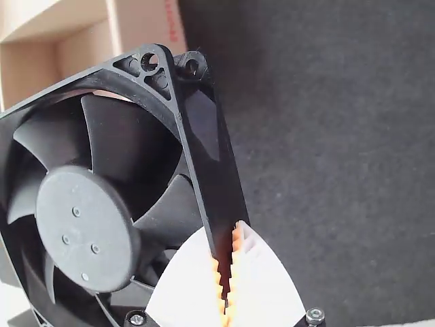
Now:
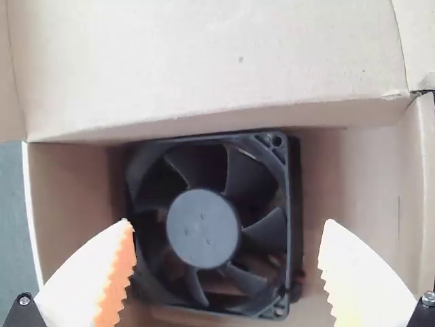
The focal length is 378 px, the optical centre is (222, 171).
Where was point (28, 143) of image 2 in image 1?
[0, 44]
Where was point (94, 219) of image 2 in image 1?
[35, 78]
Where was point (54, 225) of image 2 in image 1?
[13, 79]
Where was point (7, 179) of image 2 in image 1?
out of view
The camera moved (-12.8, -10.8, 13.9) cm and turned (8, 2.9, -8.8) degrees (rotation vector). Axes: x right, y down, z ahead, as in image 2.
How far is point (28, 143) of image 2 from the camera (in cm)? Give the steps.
Match in image 1: (0, 44)
Lens distortion: too large to triangulate
Estimated depth ≈ 15.6 cm
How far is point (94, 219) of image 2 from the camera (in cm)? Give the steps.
Match in image 1: (35, 78)
Lens distortion: too large to triangulate
Estimated depth ≈ 19.8 cm
